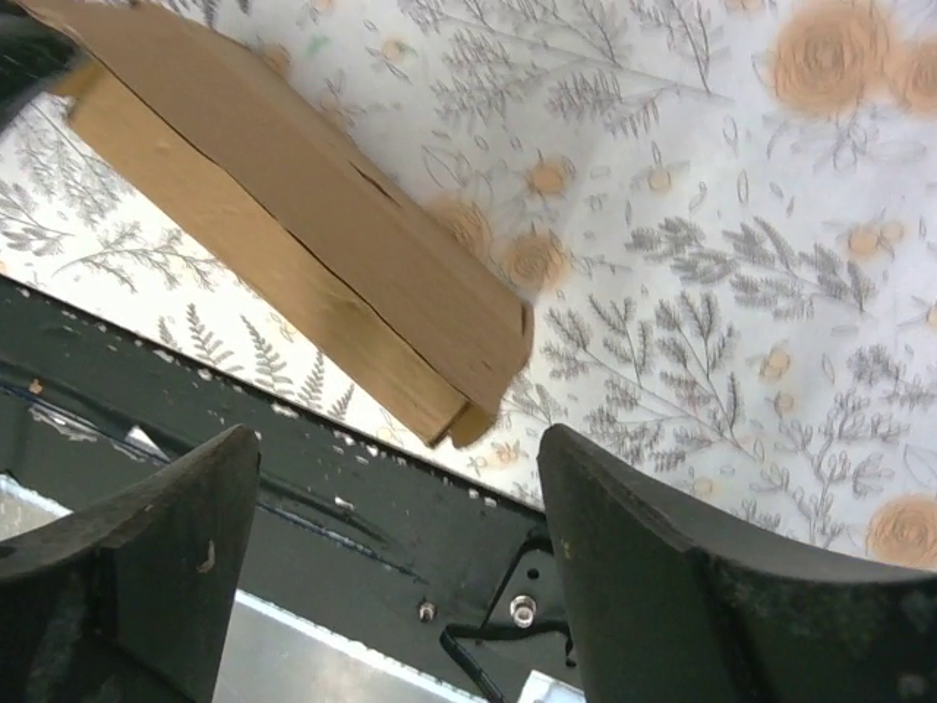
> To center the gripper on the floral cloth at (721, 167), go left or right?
right
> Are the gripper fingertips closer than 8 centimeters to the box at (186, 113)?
No.
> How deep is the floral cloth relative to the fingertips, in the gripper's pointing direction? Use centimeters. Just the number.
15.6
